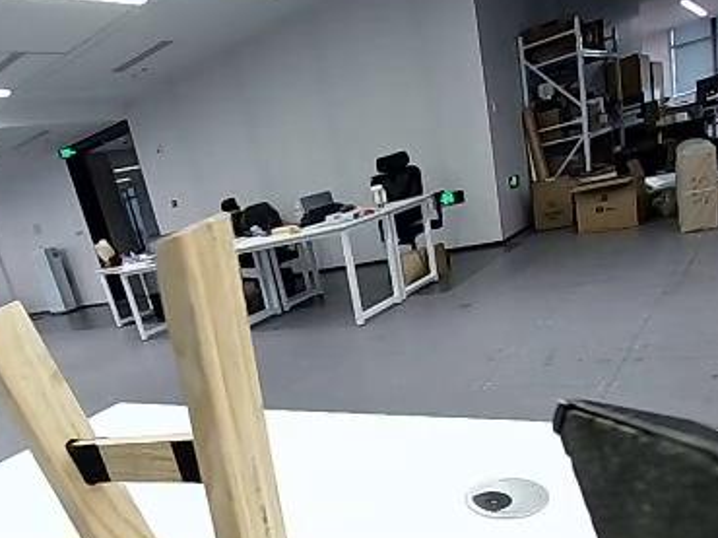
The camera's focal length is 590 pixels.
The distance between the lens and the spot at 228,527 is 23.8 centimeters.
The spot at 270,531 has a depth from the camera of 25.1 centimeters.
In this image, the depth of the spot at 633,449 is roughly 7.7 centimeters.
